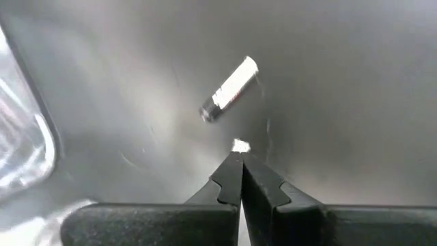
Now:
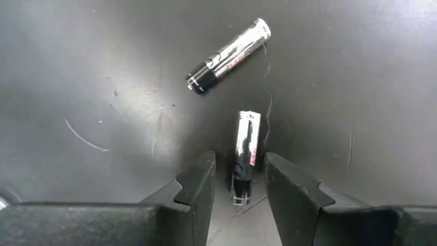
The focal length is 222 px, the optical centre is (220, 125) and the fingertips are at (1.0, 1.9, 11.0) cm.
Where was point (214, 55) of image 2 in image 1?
[218, 90]
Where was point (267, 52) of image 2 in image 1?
[259, 83]
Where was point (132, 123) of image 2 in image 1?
[164, 149]
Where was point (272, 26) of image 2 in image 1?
[259, 64]
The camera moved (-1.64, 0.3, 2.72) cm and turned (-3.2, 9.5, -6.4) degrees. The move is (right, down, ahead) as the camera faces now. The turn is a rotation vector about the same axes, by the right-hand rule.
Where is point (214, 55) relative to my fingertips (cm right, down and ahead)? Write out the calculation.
Same point in image 1: (218, 90)
Lens distortion: small
With the camera's turn undone = (218, 90) rotated by (3.2, -9.5, 6.4) degrees = (185, 74)
Disparity in x = 185 - 214 = -29 px
Pixels from centre = 185 - 220 = -35 px
Depth = (focal length × move right - pixels from centre × move ahead) / disparity = (222 × (-1.64) - (-35) × 2.72) / (-29) = (-364.08 - (-95.2)) / (-29) = -268.88 / (-29) = 9.3 cm
Right of the camera = (x - centre x) × depth / focal length = (214 - 220) × 9.3 / 222 = -0.3 cm
Down from the camera = (y - centre y) × depth / focal length = (55 - 125) × 9.3 / 222 = -2.9 cm
From the fingertips = (right, down, depth) - fingertips = (-0.3, -2.9, 9.3) - (1.0, 1.9, 11.0) = (-1.3, -4.8, -1.7) cm
Between the fingers? no
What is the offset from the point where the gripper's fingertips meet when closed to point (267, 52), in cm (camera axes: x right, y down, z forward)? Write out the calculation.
Same point in image 1: (259, 83)
Lens distortion: small
With the camera's turn undone = (259, 83) rotated by (3.2, -9.5, 6.4) degrees = (227, 73)
Disparity in x = 227 - 267 = -40 px
Pixels from centre = 227 - 220 = 7 px
Depth = (focal length × move right - pixels from centre × move ahead) / disparity = (222 × (-1.64) - 7 × 2.72) / (-40) = (-364.08 - 19.04) / (-40) = -383.12 / (-40) = 9.6 cm
Right of the camera = (x - centre x) × depth / focal length = (267 - 220) × 9.6 / 222 = 2.0 cm
Down from the camera = (y - centre y) × depth / focal length = (52 - 125) × 9.6 / 222 = -3.2 cm
From the fingertips = (right, down, depth) - fingertips = (2.0, -3.2, 9.6) - (1.0, 1.9, 11.0) = (1.0, -5.1, -1.4) cm
Between the fingers? no
